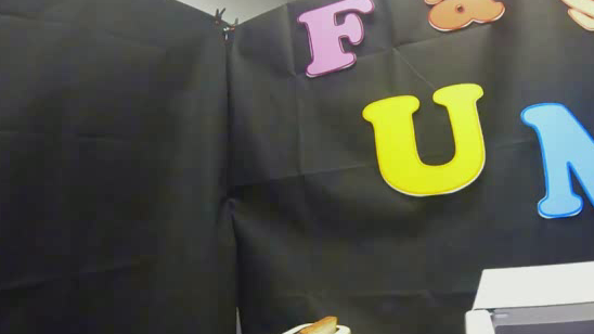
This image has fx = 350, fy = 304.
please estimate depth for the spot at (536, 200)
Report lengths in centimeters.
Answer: approx. 67.5 cm
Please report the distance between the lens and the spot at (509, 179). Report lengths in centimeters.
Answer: approx. 71.8 cm
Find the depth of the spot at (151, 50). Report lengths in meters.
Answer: approx. 0.932 m
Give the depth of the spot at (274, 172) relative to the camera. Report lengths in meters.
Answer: approx. 1.012 m
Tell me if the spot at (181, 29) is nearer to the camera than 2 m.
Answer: yes
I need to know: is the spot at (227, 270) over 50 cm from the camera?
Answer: yes
